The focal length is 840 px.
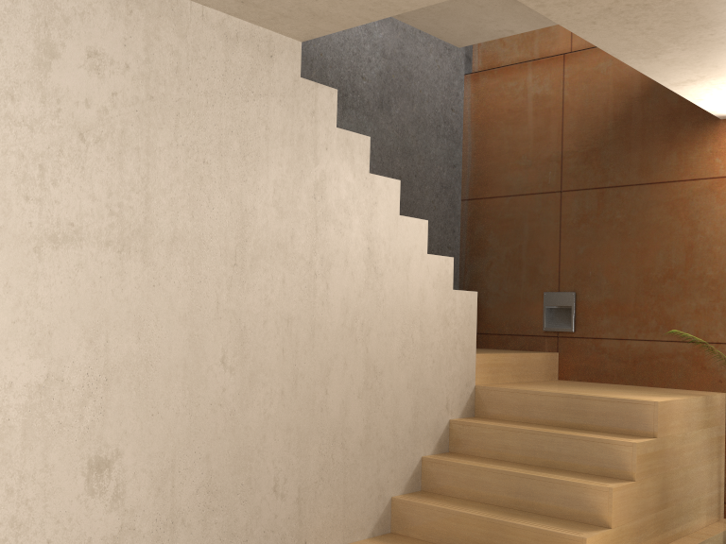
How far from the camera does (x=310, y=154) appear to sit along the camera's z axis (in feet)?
12.6

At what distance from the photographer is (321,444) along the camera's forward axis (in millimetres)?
3860

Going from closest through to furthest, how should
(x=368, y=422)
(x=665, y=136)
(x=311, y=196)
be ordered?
(x=311, y=196) < (x=368, y=422) < (x=665, y=136)

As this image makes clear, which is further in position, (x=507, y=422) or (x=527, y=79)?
(x=527, y=79)

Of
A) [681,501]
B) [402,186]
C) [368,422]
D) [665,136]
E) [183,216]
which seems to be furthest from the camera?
[402,186]

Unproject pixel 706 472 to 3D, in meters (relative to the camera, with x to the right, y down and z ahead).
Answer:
(1.89, 1.11, 4.68)

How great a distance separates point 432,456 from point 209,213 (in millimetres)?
1909

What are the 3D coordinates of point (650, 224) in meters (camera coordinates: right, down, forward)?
(1.77, -0.29, 5.28)

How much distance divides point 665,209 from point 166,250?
331cm

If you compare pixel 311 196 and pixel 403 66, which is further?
pixel 403 66

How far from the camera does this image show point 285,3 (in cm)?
334

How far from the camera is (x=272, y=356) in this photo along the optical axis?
3.63 m

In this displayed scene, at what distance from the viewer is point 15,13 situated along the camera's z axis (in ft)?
9.06

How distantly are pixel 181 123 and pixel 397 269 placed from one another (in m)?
1.48

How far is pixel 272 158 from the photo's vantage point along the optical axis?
12.0 feet

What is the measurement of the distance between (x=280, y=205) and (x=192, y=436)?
3.52ft

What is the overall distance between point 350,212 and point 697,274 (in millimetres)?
2315

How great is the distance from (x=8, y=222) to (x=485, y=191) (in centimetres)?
394

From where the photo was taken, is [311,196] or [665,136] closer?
[311,196]

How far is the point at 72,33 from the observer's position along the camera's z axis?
9.59 feet

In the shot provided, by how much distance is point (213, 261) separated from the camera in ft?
11.1

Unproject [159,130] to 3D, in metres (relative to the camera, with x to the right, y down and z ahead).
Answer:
(-0.78, -0.54, 3.20)

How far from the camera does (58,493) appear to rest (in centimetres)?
284
